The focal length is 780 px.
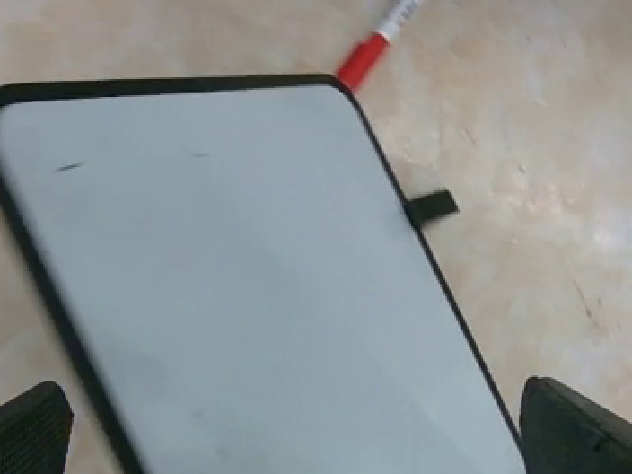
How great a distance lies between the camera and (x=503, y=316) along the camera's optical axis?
395 millimetres

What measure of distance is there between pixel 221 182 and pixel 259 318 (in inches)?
1.96

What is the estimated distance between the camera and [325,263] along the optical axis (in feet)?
0.979

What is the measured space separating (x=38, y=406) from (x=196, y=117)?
0.162 metres

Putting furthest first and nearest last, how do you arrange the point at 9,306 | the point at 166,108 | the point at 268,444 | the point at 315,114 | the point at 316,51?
the point at 316,51, the point at 9,306, the point at 315,114, the point at 166,108, the point at 268,444

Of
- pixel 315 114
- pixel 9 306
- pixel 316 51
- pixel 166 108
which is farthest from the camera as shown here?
pixel 316 51

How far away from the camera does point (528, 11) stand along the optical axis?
0.415m

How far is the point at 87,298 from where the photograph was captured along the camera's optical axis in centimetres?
20.3

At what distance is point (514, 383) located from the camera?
0.391 meters

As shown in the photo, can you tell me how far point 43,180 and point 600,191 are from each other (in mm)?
295

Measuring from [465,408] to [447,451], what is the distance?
32 mm

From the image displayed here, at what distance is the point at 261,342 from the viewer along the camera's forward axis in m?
0.250

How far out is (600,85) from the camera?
16.25 inches

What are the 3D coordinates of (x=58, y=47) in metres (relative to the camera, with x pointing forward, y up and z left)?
(0.396, 0.095, 0.130)

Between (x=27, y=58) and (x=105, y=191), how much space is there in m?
0.203

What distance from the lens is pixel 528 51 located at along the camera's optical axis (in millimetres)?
412

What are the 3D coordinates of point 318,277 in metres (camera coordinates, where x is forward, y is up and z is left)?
(0.290, -0.015, -0.001)

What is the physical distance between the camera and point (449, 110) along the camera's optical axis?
15.97 inches

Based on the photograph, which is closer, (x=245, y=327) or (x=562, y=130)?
(x=245, y=327)

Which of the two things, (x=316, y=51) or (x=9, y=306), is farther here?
(x=316, y=51)

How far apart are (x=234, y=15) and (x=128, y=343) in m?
0.242

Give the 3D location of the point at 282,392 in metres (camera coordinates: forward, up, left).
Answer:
(0.247, -0.050, 0.011)

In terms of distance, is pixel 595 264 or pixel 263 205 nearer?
pixel 263 205
